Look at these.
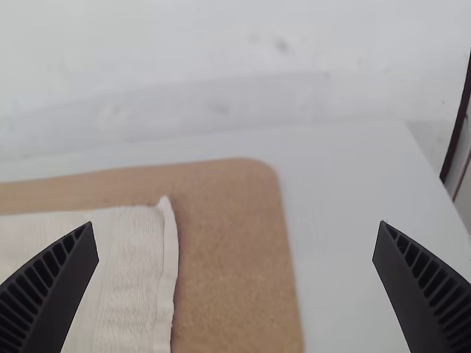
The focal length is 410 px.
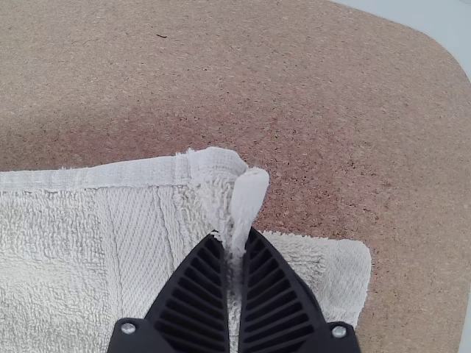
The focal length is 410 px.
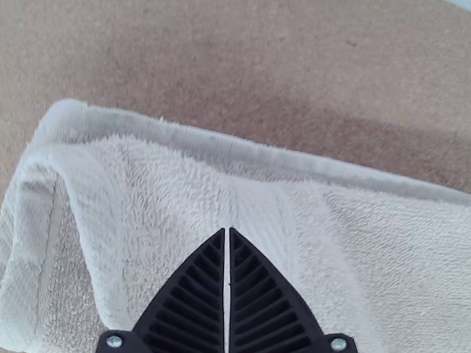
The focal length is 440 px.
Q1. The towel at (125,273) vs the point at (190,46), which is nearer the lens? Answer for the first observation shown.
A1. The towel at (125,273).

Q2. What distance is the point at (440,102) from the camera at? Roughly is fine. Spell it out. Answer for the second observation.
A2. Twenty centimetres.

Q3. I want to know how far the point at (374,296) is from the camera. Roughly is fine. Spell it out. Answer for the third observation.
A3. Nineteen centimetres.

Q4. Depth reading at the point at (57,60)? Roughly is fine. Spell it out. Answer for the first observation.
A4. Sixty-seven centimetres.

